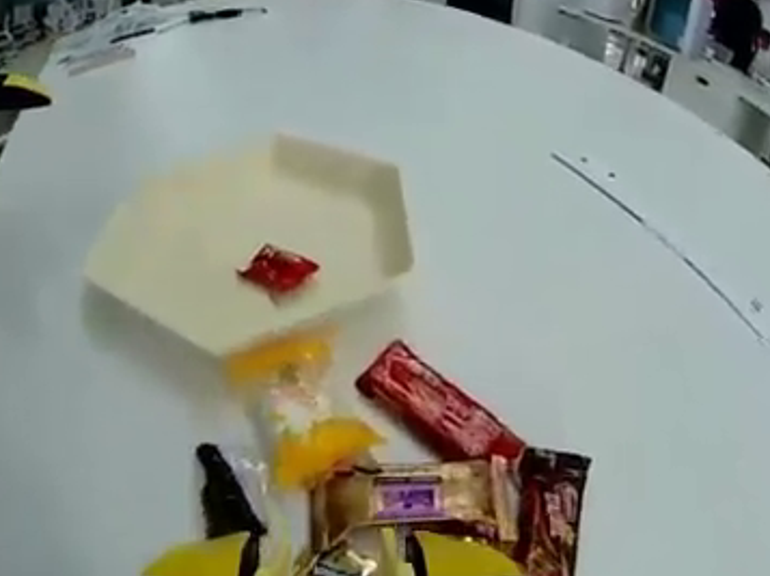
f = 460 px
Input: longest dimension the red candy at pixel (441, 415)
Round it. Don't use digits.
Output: seven centimetres
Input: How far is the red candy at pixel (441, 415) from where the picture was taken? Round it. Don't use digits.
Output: twenty-one centimetres
